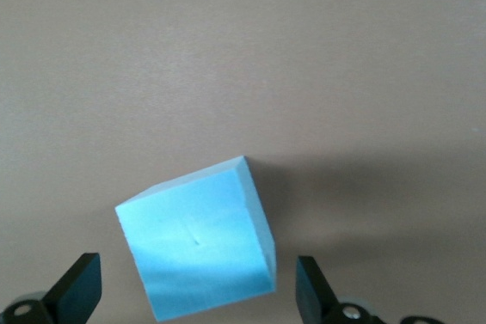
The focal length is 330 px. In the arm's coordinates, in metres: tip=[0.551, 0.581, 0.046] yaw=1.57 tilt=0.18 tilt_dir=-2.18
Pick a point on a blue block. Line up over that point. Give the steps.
Blue block: pixel (197, 232)
Going straight down, the gripper lands at: (201, 262)
Gap right in the picture ≈ 0.001 m
Gap up in the picture ≈ 0.018 m
Picture right, in the arm's axes = (cos(yaw), sin(yaw)) = (cos(1.57), sin(1.57)) = (0.001, 1.000)
Picture up, in the arm's axes = (-sin(yaw), cos(yaw)) = (-1.000, 0.001)
Move = gap right × picture right + gap up × picture up = 0.001 × (0.001, 1.000) + 0.018 × (-1.000, 0.001) = (-0.018, 0.001) m
Goal = tip + move = (0.551, 0.581) + (-0.018, 0.001) = (0.533, 0.582) m
Distance to move = √((-0.018)² + 0.001²) = 0.018 m
Lined up before moving (within 0.02 m)? 0.018 < 0.02, so yes
